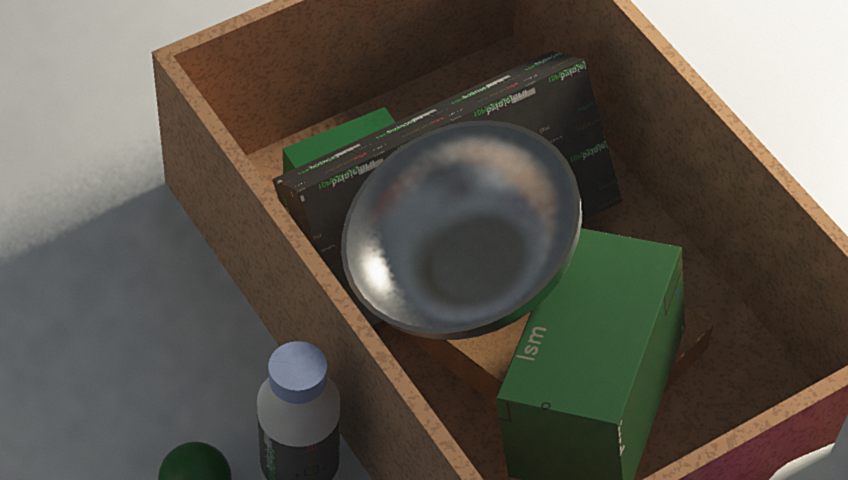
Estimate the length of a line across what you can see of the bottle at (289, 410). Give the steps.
Real size ≈ 4.3 cm
Edge pixels: (257, 410), (339, 410)
Size in pixels = 339 − 257 = 82 px
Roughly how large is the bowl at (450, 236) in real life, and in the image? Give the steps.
Real size ≈ 13.3 cm
Edge pixels: (351, 286), (574, 175)
Size in pixels = √((574 − 351)² + (286 − 175)²) = 249 px
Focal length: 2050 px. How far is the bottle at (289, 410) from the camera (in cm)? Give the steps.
Depth = focal length × real size / size in pixels = 2050 × 4.3 / 82 = 107.5 cm
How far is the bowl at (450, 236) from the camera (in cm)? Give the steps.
Depth = focal length × real size / size in pixels = 2050 × 13.3 / 249 = 109.5 cm
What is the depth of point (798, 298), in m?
1.16
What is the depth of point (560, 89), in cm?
119.2
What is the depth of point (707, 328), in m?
1.17
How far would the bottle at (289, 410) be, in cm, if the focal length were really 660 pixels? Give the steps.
Depth = focal length × real size / size in pixels = 660 × 4.3 / 82 = 34.6 cm
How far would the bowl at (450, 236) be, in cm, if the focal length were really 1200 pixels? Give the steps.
Depth = focal length × real size / size in pixels = 1200 × 13.3 / 249 = 64.1 cm
